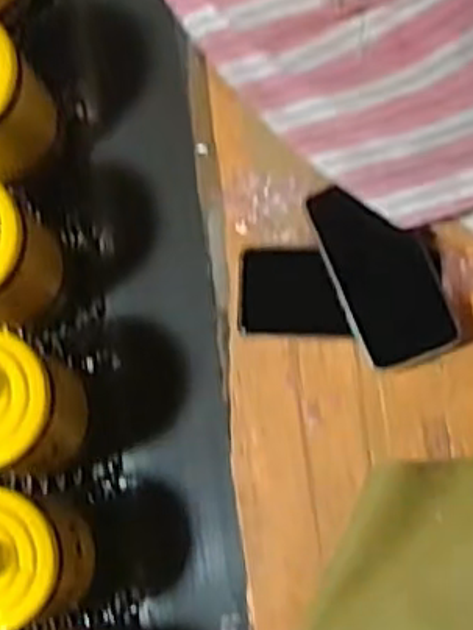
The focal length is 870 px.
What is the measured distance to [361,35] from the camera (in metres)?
0.630

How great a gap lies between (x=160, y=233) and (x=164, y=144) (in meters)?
0.079

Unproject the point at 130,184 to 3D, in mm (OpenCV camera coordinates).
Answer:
(-92, -111, 783)

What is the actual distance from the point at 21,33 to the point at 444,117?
395mm

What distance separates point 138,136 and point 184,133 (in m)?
0.043

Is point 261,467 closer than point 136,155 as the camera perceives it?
Yes

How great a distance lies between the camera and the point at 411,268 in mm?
698

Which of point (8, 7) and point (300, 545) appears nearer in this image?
point (300, 545)

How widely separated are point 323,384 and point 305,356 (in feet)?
0.092

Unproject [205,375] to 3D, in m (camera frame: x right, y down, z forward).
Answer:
(-0.026, 0.051, 0.734)

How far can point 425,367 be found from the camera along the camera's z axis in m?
0.706

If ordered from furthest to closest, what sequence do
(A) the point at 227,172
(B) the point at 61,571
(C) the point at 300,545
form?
(A) the point at 227,172
(C) the point at 300,545
(B) the point at 61,571

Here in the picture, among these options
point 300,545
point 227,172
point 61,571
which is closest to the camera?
point 61,571

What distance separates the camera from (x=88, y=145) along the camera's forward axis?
798 millimetres

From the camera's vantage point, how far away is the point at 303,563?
0.680 m

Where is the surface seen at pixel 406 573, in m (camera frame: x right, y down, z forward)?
(0.122, 0.185, 0.609)

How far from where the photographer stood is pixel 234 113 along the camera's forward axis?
778 mm

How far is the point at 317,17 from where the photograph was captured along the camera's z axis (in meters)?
0.644

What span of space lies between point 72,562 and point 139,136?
380 mm

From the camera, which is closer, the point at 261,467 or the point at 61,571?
the point at 61,571

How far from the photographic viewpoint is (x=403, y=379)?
27.83 inches

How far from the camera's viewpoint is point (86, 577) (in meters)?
0.637

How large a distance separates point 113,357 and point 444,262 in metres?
0.285
